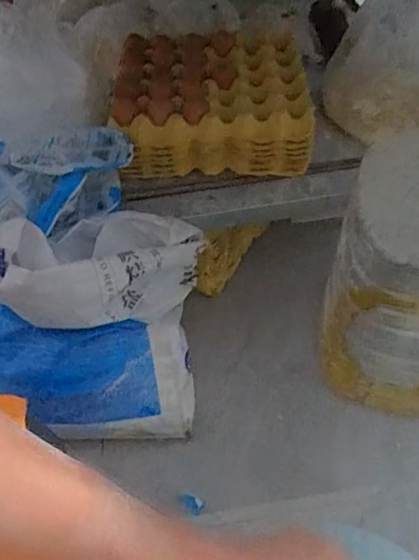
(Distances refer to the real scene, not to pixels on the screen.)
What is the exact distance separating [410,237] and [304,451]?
1.235 ft

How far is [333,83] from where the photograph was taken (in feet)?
2.969

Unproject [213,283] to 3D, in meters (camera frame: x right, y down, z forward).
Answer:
(0.008, 0.006, 0.922)

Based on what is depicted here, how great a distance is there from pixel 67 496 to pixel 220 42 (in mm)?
763

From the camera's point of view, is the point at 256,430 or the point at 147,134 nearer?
the point at 147,134

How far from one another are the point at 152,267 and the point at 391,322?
0.322m

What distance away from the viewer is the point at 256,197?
78.4 cm

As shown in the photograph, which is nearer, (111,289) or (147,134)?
(111,289)

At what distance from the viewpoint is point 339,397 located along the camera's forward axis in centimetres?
80.9

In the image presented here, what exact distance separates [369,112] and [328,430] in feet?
1.673

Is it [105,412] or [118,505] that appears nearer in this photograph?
[118,505]

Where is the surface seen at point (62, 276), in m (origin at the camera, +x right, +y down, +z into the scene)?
(-0.178, -0.004, 0.614)

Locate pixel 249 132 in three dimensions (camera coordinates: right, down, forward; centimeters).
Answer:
(5.8, -21.3, 73.1)

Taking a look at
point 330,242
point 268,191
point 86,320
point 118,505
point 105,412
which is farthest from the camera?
point 330,242

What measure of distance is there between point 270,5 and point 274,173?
0.435 metres

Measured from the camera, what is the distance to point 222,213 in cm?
77.7

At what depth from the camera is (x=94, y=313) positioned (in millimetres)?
645

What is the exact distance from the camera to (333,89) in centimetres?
91.3

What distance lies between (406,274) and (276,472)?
1.177 ft

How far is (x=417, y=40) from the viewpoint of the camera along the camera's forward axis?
2.813 feet

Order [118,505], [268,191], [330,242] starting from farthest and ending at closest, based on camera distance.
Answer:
[330,242], [268,191], [118,505]

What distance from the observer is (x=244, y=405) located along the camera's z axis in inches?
32.69

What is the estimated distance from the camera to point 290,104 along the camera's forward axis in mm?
773
